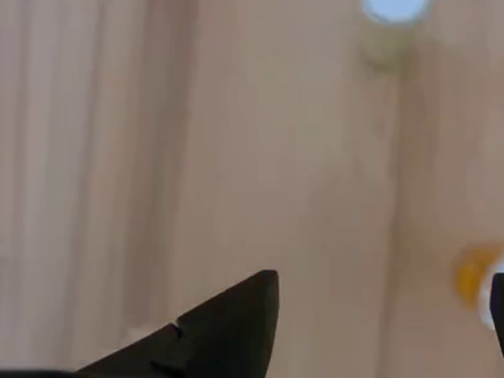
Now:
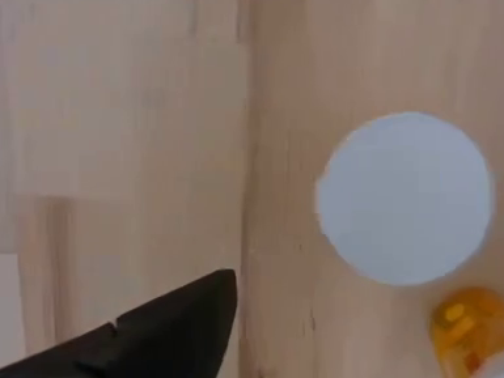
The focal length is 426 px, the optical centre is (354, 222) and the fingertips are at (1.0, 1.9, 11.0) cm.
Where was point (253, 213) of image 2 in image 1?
[393, 302]
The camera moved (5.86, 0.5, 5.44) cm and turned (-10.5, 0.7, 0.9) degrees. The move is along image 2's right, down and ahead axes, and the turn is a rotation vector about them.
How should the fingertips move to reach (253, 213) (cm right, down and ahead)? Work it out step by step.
Match in image 1: (393, 302)
Lens distortion: small
Without the rotation = (393, 302) rotated by (10.5, -0.7, -0.9) degrees = (388, 222)
Parallax in x = 388 − 253 = 135 px
Pixels from centre = 388 − 354 = 34 px
Depth = (focal length × move right − pixels from centre × move ahead) / parallax = (426 × 5.86 − 34 × 5.44) / 135 = (2496.36 − 184.96) / 135 = 2311.4 / 135 = 17.1 cm
Right of the camera = (x − centre x) × depth / focal length = (253 − 354) × 17.1 / 426 = -4.1 cm
Down from the camera = (y − centre y) × depth / focal length = (213 − 222) × 17.1 / 426 = -0.4 cm
Offset = (right, down, depth) − fingertips = (-4.1, -0.4, 17.1) − (1.0, 1.9, 11.0) = (-5.1, -2.3, 6.1) cm
Between the fingers? no
